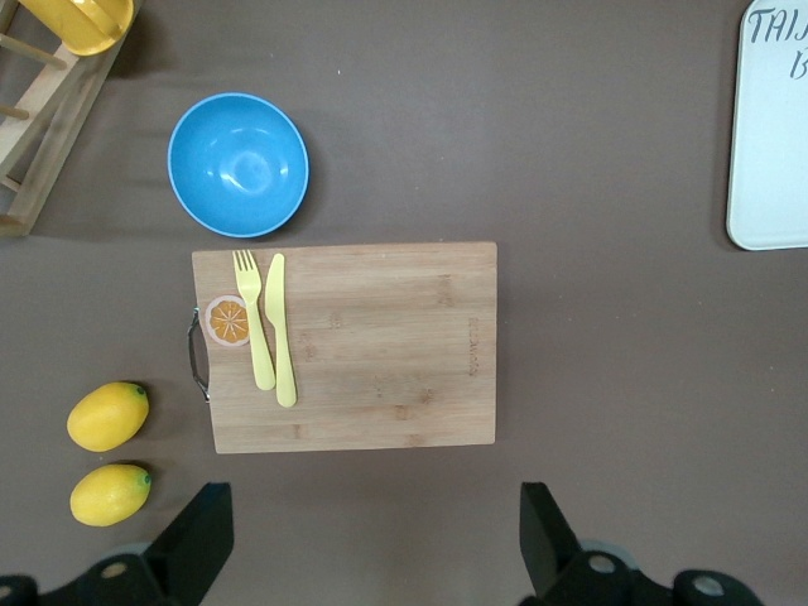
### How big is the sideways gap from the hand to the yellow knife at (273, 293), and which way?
left 13.8 cm

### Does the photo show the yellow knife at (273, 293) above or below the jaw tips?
above

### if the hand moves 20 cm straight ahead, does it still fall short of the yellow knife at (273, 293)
yes

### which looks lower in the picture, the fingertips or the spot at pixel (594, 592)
the spot at pixel (594, 592)

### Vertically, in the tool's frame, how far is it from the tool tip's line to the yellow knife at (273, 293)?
up 4.6 cm

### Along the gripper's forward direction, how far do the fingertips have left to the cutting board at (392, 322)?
approximately 38.8 cm

